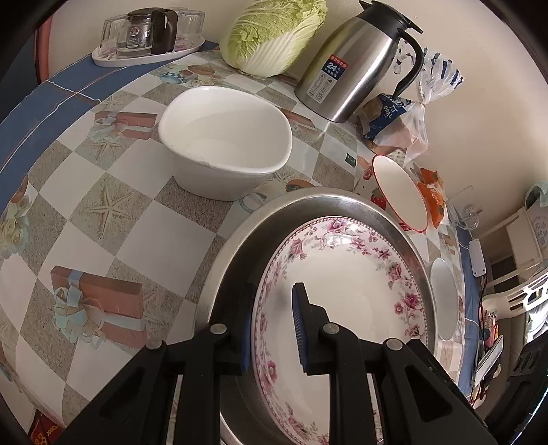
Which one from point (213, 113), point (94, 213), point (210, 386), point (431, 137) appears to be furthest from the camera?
point (431, 137)

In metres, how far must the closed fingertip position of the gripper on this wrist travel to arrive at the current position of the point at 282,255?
0.023

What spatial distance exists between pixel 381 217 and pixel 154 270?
0.202m

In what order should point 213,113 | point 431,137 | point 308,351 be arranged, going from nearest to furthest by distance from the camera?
point 308,351
point 213,113
point 431,137

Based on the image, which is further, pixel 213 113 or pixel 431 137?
pixel 431 137

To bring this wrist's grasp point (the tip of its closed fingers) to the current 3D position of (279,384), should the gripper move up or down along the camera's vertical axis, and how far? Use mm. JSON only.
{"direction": "down", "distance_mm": 61}

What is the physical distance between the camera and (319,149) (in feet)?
0.931

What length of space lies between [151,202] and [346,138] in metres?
0.333

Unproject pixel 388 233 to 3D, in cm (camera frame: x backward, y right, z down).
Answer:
(-18.2, 11.2, -0.2)

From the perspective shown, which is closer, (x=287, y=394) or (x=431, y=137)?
(x=287, y=394)

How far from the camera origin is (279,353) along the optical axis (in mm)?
121

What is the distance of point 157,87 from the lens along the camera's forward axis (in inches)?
8.56

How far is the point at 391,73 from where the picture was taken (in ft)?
0.894

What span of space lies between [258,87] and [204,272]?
325mm

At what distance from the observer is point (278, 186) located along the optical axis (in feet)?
0.740

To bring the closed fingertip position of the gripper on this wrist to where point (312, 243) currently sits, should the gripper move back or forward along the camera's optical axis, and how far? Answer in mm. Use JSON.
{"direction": "forward", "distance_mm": 24}

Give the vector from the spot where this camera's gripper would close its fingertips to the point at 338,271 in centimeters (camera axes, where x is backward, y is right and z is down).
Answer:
(-3.6, 5.4, -0.5)

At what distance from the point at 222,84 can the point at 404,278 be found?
37.2 centimetres

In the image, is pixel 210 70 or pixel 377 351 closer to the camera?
pixel 377 351

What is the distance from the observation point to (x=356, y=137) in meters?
0.363

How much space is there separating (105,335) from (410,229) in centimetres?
30.5

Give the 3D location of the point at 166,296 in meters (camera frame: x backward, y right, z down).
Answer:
(-0.139, -0.080, 0.046)

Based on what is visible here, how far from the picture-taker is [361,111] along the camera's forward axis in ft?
1.227

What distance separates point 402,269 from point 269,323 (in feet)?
0.456

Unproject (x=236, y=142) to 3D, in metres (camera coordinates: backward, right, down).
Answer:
(-0.220, -0.041, -0.106)

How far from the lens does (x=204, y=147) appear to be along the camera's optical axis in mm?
206

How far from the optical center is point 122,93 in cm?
19.0
